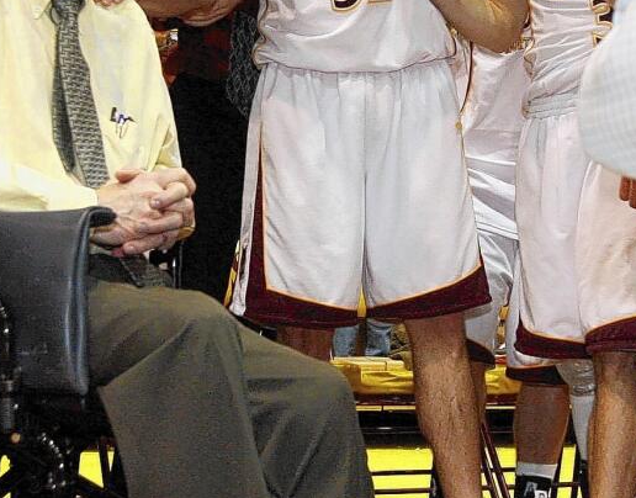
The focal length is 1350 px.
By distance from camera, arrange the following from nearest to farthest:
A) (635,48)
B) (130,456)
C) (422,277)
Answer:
(635,48), (130,456), (422,277)

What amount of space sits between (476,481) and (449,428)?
5.1 inches

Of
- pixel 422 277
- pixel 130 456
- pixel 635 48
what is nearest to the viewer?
pixel 635 48

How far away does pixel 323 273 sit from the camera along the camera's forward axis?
320cm

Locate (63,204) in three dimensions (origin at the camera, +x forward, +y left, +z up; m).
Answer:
(2.16, 0.41, 0.07)

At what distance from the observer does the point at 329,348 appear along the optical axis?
11.4 ft

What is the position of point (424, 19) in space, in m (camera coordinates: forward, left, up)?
(3.30, -0.26, 0.57)

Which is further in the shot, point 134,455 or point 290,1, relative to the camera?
point 290,1

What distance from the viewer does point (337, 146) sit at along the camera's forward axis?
321cm

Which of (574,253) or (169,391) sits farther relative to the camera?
(574,253)

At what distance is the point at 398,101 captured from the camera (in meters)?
3.24

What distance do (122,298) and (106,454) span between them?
459 mm

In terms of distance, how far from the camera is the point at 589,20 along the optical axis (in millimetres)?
3311

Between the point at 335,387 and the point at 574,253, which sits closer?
the point at 335,387

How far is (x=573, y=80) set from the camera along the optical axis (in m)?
3.28

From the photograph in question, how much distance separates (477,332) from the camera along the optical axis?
368cm

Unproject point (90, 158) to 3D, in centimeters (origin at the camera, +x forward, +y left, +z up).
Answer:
(242, 41, 16)

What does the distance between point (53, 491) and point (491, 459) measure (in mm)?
2135

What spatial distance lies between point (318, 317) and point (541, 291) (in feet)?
1.78

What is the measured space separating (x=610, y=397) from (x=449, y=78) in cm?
86

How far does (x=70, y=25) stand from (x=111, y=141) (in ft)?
0.75

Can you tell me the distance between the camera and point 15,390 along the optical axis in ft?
6.33

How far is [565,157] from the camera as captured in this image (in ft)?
10.7
